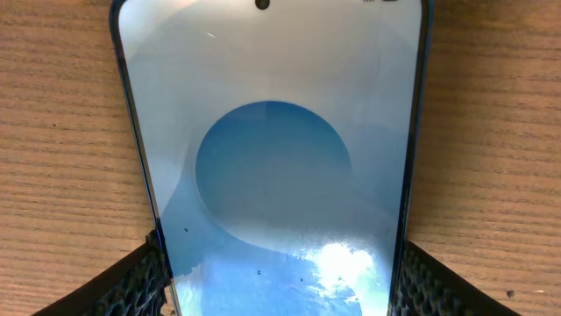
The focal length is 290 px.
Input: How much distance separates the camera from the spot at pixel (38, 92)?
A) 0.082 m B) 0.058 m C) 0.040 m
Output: A
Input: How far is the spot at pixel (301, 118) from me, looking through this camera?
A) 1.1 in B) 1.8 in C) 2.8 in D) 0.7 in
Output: C
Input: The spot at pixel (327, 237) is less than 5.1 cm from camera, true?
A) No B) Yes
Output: A
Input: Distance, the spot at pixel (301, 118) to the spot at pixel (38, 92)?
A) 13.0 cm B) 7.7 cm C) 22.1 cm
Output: B
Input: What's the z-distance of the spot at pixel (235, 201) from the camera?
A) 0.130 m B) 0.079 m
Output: B
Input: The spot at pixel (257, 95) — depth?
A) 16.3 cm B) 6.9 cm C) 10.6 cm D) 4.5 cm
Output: B
